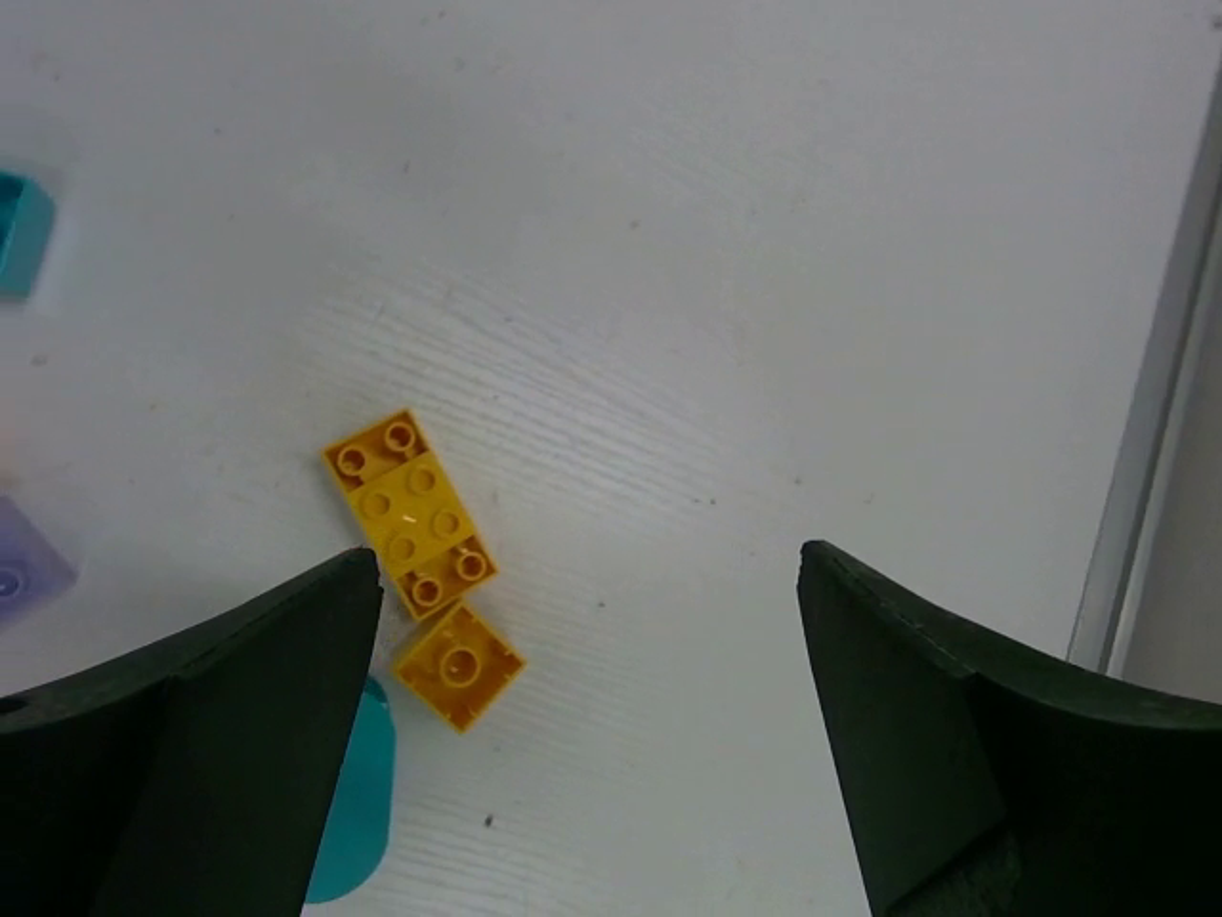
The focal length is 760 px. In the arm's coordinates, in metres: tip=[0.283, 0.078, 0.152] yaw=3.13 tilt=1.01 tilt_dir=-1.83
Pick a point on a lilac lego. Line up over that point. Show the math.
Lilac lego: pixel (35, 574)
Going straight down, the gripper lands at: (484, 552)
Offset right in the image ≈ -0.127 m
Offset up in the image ≈ -0.003 m
Image right, in the arm's axes = (cos(yaw), sin(yaw)) = (cos(3.13), sin(3.13)) = (-1.000, 0.012)
Image up, in the arm's axes = (-sin(yaw), cos(yaw)) = (-0.012, -1.000)
Move = offset right * image right + offset up * image up = -0.127 * (-1.000, 0.012) + (-0.003) * (-0.012, -1.000) = (0.127, 0.001) m
Goal = tip + move = (0.283, 0.078) + (0.127, 0.001) = (0.410, 0.079) m
Length of the move = sqrt(0.127^2 + 0.001^2) = 0.127 m
Lined up before the move (within 0.02 m)? 0.127 >= 0.02, so no
